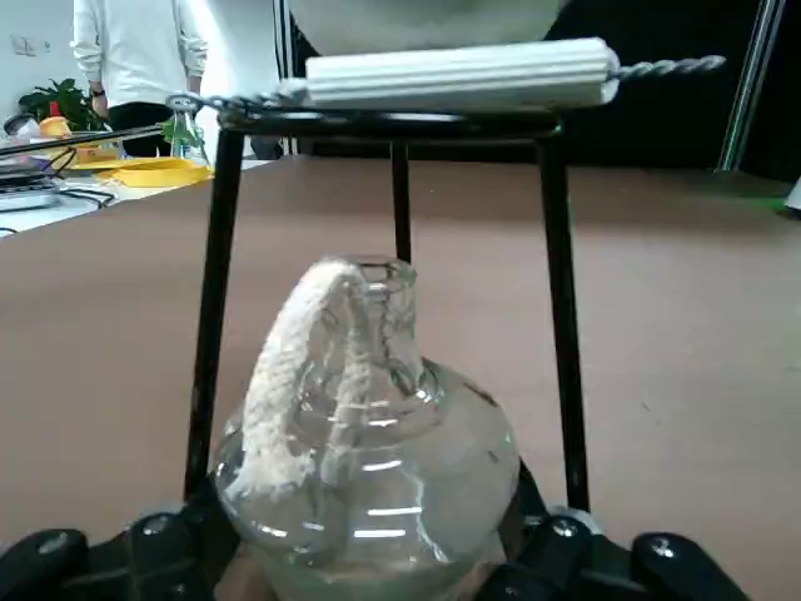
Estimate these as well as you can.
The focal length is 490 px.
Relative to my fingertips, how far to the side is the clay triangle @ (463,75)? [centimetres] My estimate is 2 centimetres to the right.
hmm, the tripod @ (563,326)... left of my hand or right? Right, that's it.
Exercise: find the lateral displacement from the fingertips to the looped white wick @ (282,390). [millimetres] Probably 17 millimetres to the left.
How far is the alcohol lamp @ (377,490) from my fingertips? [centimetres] The gap is 5 centimetres.
